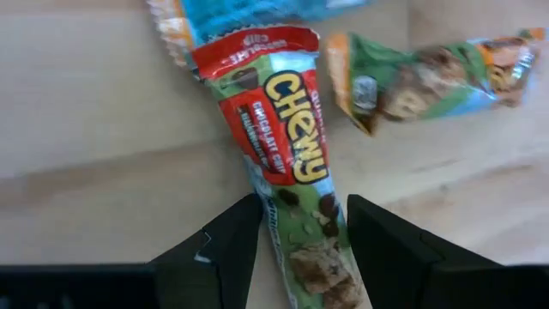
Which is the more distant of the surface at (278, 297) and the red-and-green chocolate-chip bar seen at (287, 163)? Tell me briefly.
The more distant is the surface at (278, 297).
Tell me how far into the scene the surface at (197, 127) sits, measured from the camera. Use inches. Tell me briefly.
Estimated at 3.7 inches.
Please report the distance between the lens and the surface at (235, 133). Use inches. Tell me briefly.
It's about 3.4 inches away.
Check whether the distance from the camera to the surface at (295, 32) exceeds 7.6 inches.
No.
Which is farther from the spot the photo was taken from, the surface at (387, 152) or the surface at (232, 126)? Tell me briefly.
Looks like the surface at (387, 152).
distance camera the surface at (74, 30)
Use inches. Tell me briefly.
The depth is 3.0 inches.
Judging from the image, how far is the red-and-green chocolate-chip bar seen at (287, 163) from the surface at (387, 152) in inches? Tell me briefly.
Straight line: 2.4 inches.
